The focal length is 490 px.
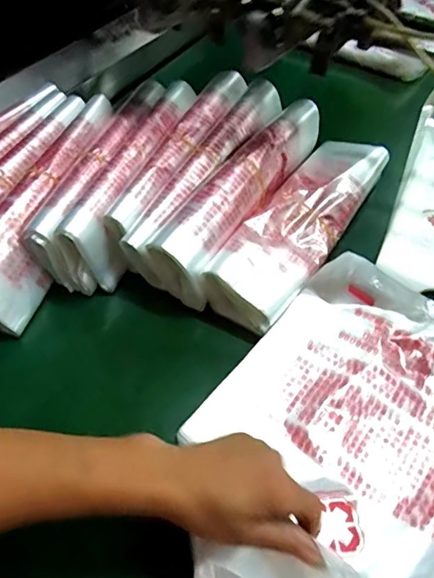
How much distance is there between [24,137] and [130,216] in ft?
0.566

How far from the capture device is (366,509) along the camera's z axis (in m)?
0.388

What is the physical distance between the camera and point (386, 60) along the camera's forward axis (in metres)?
0.785

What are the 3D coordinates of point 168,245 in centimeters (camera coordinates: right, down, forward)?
(-4.8, -4.2, 48.2)

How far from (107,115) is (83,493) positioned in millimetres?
448

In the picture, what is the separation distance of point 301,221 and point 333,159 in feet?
0.371

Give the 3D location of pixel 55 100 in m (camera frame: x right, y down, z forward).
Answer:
(-0.198, -0.230, 0.602)

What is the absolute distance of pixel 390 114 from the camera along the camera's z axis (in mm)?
823

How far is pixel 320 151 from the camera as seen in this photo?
634 millimetres

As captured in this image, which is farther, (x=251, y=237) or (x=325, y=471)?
(x=251, y=237)

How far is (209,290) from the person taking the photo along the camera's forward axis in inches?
19.39

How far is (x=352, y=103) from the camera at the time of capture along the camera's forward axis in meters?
0.828

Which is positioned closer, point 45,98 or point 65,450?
point 65,450

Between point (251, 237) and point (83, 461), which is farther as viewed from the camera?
point (251, 237)

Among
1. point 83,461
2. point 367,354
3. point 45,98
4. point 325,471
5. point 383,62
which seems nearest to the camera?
point 83,461

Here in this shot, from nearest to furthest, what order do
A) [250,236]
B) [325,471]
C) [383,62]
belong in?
[325,471], [250,236], [383,62]

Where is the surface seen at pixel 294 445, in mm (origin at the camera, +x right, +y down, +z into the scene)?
(67, 135, 420)

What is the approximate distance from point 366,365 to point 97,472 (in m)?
0.268

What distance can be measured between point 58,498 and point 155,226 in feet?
0.949

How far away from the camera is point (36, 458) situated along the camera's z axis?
0.299 meters

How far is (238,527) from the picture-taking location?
30.6cm

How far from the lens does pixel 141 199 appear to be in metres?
0.517

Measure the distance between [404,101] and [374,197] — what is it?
246 mm
